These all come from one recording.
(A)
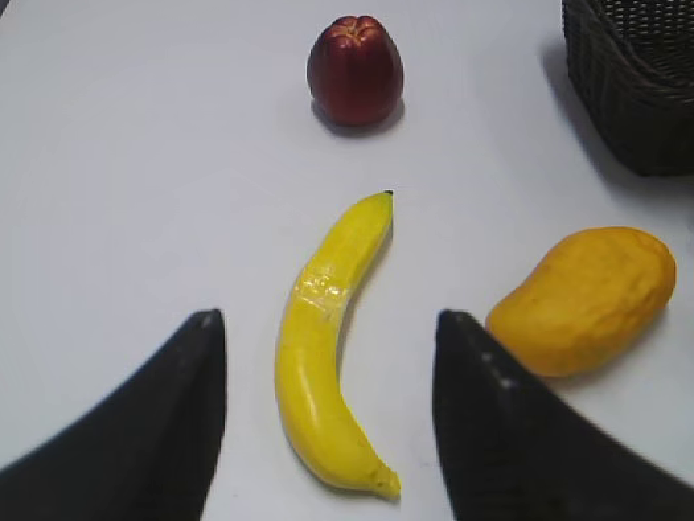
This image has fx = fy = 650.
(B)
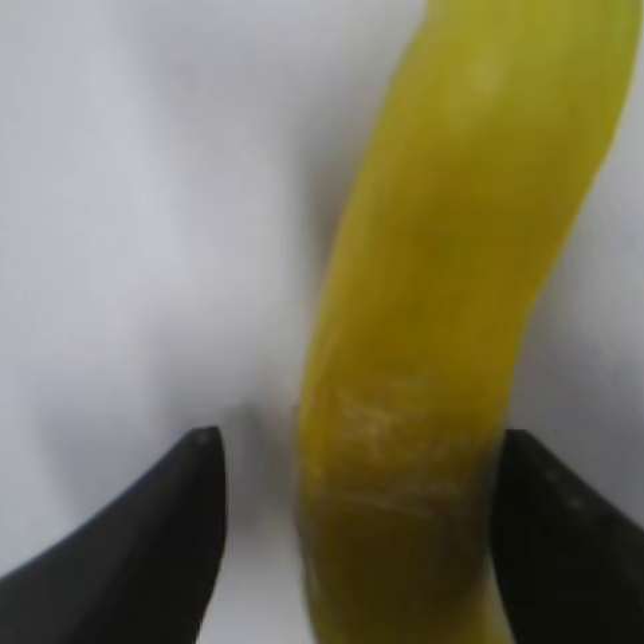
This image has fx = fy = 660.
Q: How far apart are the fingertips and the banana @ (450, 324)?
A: 0.034 m
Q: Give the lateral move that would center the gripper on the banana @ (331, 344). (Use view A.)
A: 0.005 m to the right
